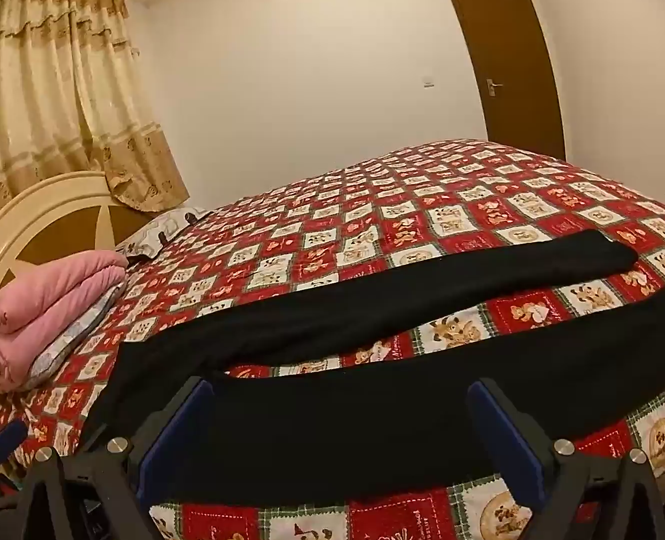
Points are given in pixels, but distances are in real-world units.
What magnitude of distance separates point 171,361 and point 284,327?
0.180 metres

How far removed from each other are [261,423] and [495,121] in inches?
109.97

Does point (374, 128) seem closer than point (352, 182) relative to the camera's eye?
No

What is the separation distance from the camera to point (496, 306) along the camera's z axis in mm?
324

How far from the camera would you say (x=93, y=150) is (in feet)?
3.846

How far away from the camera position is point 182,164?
7.161ft

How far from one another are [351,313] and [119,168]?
1.695m

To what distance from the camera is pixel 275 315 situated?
0.435 metres

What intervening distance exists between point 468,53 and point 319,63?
1242mm

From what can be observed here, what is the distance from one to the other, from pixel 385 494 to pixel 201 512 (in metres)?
0.184

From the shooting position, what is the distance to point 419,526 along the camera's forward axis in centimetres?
16.6

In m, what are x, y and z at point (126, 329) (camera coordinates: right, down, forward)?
(-0.466, 0.126, 0.576)

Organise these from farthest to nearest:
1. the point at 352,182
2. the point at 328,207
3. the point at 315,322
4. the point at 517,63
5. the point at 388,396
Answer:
the point at 517,63, the point at 352,182, the point at 328,207, the point at 315,322, the point at 388,396

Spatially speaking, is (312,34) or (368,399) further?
(312,34)

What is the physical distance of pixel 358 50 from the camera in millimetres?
1982

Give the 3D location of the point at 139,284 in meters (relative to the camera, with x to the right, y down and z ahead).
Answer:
(-0.612, 0.036, 0.842)

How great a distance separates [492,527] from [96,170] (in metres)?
1.843

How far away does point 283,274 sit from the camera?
0.590 metres

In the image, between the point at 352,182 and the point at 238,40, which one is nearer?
the point at 352,182

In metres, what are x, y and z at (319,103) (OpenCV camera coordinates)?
(-0.108, -1.311, 2.172)

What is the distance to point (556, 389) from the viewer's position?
204mm

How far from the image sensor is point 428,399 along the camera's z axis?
0.813ft

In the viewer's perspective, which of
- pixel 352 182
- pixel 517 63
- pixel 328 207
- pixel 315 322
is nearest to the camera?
pixel 315 322
